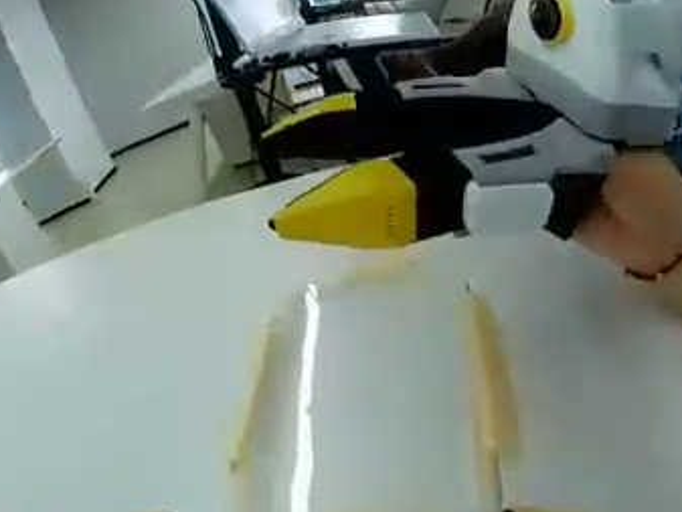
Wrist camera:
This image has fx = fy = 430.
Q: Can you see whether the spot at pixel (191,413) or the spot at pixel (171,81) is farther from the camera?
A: The spot at pixel (171,81).
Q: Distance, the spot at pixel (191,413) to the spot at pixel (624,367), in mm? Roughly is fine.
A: 287 mm.
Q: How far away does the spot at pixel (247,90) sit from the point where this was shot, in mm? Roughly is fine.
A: 671 mm.
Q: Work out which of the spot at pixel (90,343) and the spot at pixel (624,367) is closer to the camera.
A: The spot at pixel (624,367).
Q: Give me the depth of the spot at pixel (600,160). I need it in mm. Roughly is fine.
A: 140 mm.
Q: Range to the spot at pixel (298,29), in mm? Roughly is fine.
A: 691 mm.
